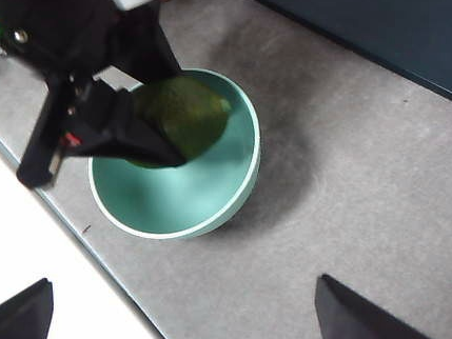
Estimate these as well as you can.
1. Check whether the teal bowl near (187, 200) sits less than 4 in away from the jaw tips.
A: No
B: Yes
A
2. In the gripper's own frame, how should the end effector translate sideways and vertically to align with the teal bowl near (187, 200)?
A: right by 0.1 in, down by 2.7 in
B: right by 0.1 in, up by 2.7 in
A
